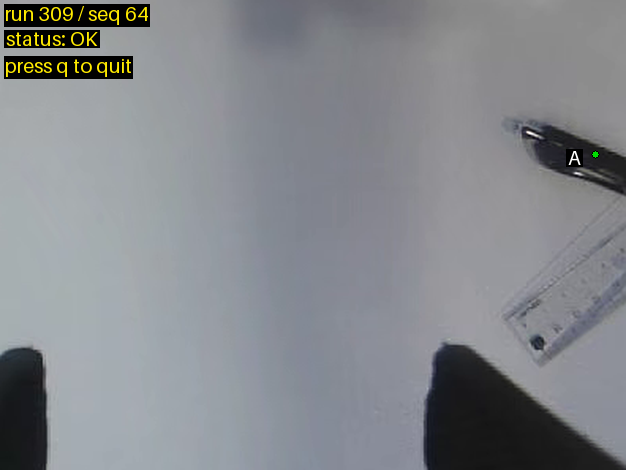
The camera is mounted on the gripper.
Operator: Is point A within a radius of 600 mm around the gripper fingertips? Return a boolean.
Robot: true
